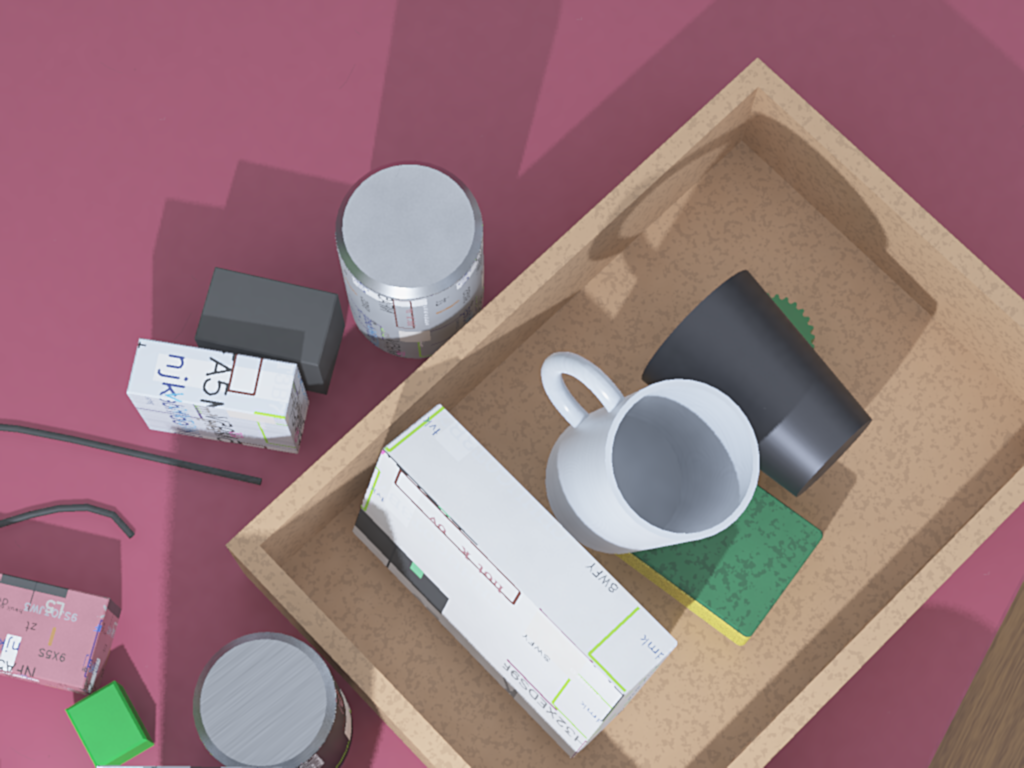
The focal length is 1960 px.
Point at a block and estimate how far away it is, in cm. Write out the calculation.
Position in the image: (109, 726)
Endpoints: (82, 742), (136, 712)
Apparent size = sqrt((136 - 82)**2 + (742 - 712)**2) = 62 px
Actual size ~ 3.1 cm
Depth = focal length * actual size / apparent size = 1960 * 3.1 / 62 = 98.0 cm
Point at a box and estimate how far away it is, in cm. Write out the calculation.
Position in the image: (219, 395)
Endpoints: (130, 380), (306, 410)
Apparent size = sqrt((306 - 130)**2 + (410 - 380)**2) = 179 px
Actual size ~ 9.7 cm
Depth = focal length * actual size / apparent size = 1960 * 9.7 / 179 = 106.2 cm
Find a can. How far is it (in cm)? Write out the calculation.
Position in the image: (271, 706)
Endpoints: (193, 700), (345, 700)
Apparent size = 345 - 193 = 152 px
Actual size ~ 7.3 cm
Depth = focal length * actual size / apparent size = 1960 * 7.3 / 152 = 94.1 cm
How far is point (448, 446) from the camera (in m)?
0.959
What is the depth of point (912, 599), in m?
0.966
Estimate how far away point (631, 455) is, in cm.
100.9
